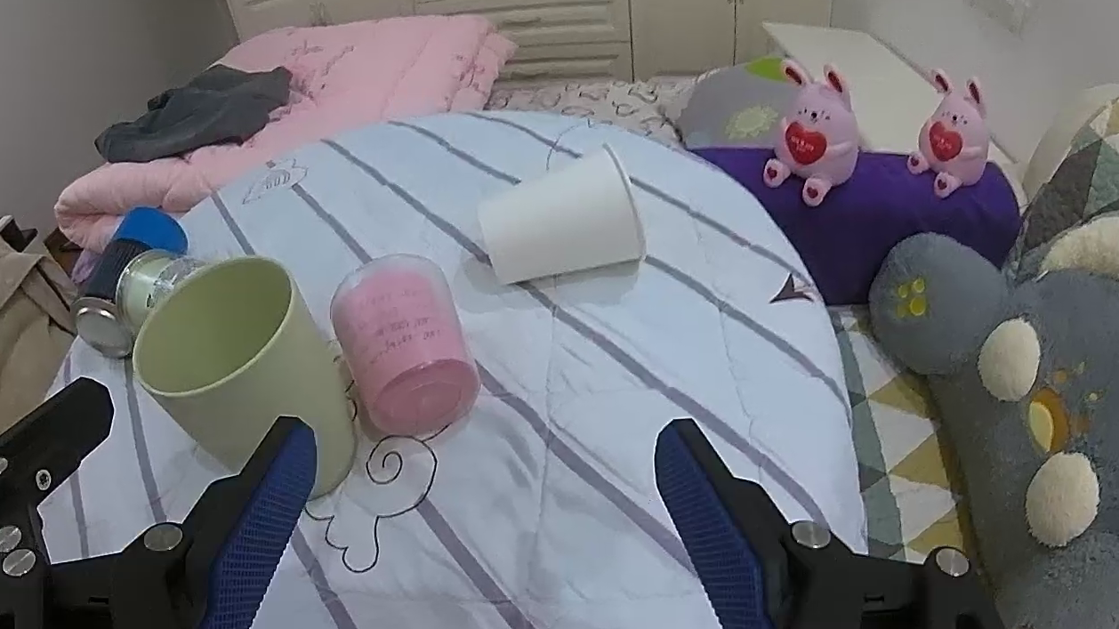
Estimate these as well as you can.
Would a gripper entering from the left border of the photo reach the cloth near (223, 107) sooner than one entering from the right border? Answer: Yes.
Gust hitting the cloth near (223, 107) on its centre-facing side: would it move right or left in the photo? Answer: Left.
